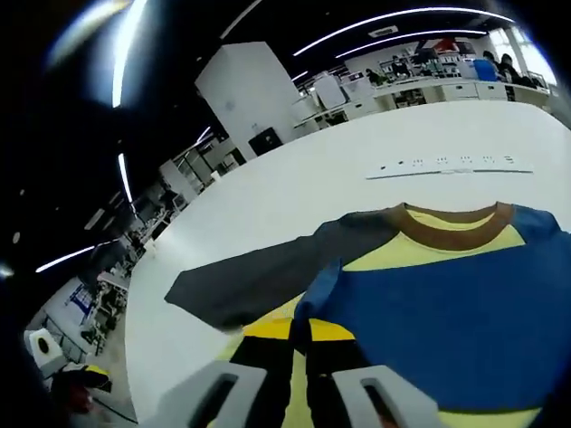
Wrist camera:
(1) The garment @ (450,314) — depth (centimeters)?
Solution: 7.5
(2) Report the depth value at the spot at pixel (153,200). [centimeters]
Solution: 452.6
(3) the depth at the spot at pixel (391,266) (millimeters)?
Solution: 135
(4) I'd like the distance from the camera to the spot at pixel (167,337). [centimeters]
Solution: 21.1
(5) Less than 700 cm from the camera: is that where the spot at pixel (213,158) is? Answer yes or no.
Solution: Yes
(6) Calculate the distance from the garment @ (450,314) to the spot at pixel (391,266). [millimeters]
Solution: 66
